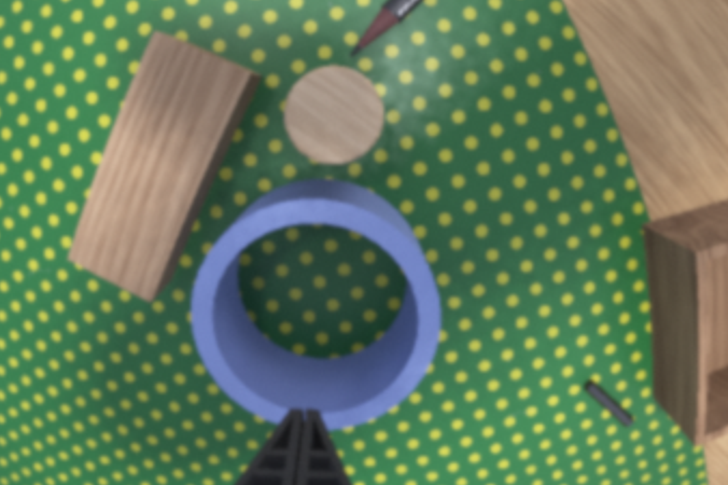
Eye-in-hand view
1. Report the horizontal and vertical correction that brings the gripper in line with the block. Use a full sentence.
In the wrist camera view, aligning the jaws with the block takes a move of 2.4 in to the left and 2.7 in up.
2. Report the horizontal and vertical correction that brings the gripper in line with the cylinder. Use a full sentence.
In the wrist camera view, aligning the jaws with the cylinder takes a move of 0.3 in to the right and 3.4 in up.
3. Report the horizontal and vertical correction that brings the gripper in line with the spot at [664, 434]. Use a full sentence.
In the wrist camera view, aligning the jaws with the spot at [664, 434] takes a move of 7.6 in to the right and 3.1 in down.
